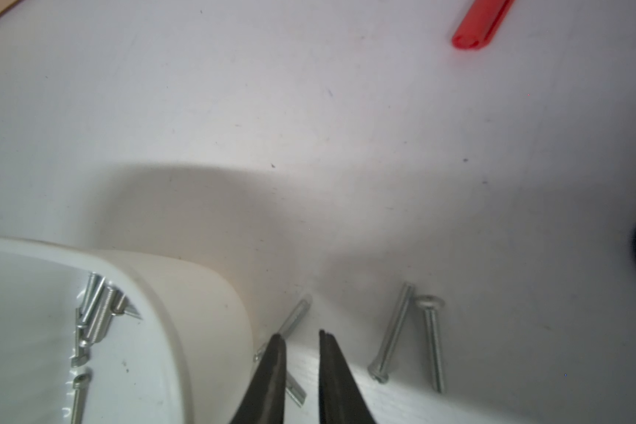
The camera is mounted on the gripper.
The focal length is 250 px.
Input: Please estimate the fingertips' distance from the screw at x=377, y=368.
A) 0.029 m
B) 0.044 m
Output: B)
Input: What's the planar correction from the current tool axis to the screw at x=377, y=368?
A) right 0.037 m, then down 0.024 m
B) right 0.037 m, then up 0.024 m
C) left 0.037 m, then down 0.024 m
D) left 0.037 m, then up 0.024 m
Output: A)
